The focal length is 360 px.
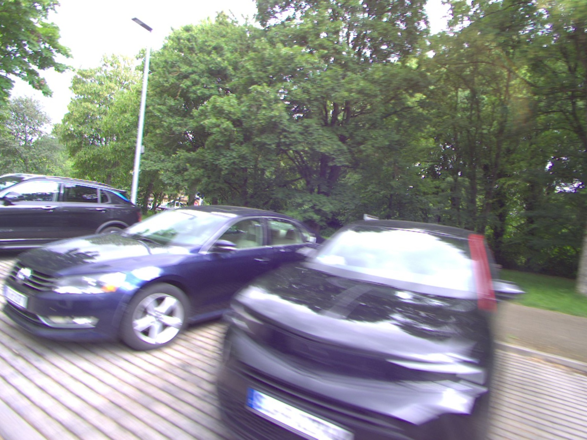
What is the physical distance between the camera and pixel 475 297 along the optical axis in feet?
8.14

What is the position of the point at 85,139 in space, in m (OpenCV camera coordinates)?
(-20.48, -7.62, 37.56)

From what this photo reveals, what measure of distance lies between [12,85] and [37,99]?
985 inches

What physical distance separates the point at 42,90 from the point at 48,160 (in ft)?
79.7

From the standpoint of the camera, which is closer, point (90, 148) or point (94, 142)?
point (90, 148)

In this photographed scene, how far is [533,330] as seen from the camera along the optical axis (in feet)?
17.9

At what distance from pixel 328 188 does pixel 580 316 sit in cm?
1018

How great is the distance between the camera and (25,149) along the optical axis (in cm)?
3003

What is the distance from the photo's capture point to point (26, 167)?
1189 inches

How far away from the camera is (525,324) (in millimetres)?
5793

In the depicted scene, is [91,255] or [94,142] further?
[94,142]

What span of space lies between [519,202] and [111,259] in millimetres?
29510

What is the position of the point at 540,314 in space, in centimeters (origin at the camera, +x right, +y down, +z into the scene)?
(481, 176, 669)

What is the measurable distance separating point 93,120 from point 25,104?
8692 mm

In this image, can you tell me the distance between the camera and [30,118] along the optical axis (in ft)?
107

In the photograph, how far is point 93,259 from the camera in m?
3.59

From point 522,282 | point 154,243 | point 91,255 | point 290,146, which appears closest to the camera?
point 91,255

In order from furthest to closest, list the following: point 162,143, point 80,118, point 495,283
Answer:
point 80,118 → point 162,143 → point 495,283

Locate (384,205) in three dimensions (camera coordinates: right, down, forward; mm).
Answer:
(6097, -957, 23908)

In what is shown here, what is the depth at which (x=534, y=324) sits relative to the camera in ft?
19.0

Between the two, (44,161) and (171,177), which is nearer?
(171,177)

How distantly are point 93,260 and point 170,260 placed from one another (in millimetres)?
672

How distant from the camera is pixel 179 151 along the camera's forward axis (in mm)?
17325
